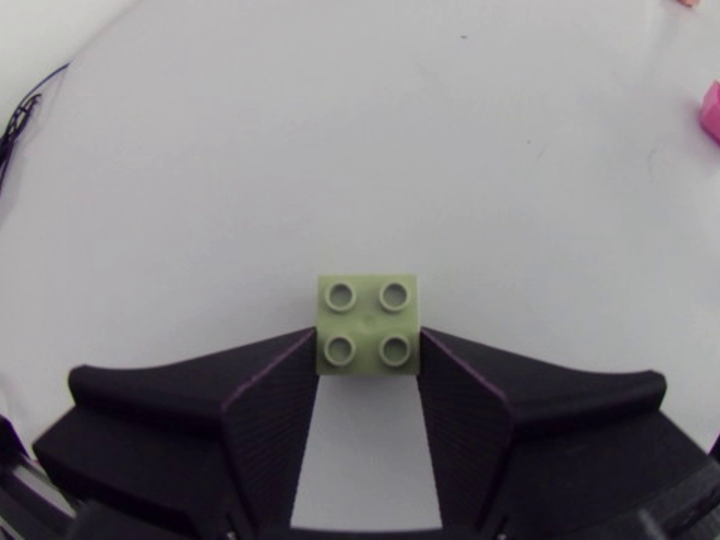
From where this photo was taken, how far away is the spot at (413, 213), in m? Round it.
0.13
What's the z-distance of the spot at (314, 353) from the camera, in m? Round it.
0.09
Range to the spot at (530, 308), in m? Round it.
0.11
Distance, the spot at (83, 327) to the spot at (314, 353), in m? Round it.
0.17
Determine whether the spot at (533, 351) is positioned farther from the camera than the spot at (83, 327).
no
